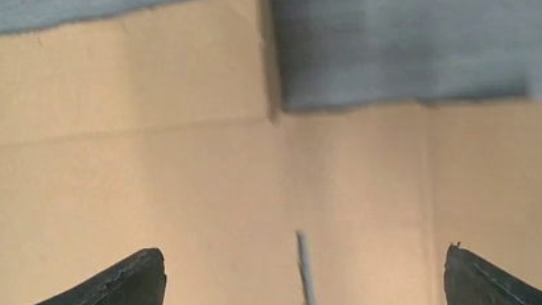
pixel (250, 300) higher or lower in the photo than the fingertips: lower
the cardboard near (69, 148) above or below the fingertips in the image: above
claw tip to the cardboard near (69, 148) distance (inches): 7.7
